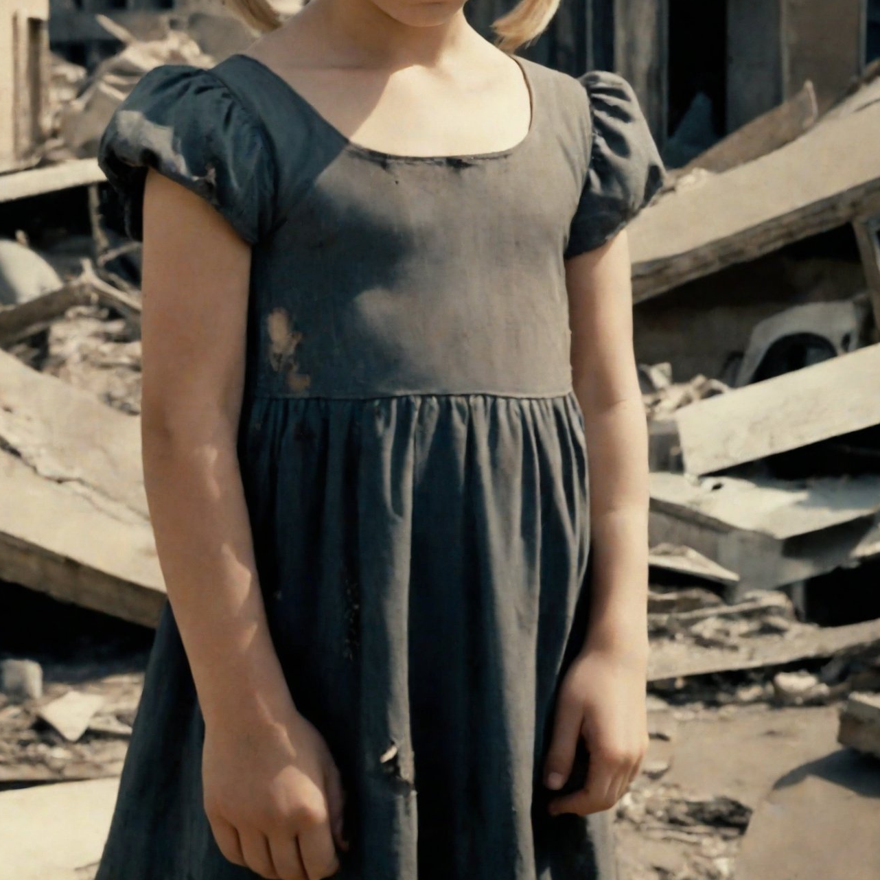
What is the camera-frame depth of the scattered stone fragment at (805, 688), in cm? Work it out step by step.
Edges: (773, 690), (830, 686)
Real span across the view ≈ 17.2 cm
Span in the image = √((830 - 773)² + (690 - 686)²) = 57 px
Focal length ≈ 1410 px
Distance from the camera = focal length × real span / span in the image = 1410 × 17.2 / 57 = 425.5 cm
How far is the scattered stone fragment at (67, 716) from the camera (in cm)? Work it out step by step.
Edges: (99, 695), (64, 739)
Real span across the view ≈ 15.9 cm
Span in the image = √((99 - 64)² + (739 - 695)²) = 56 px
Distance from the camera = focal length × real span / span in the image = 1410 × 15.9 / 56 = 400.3 cm
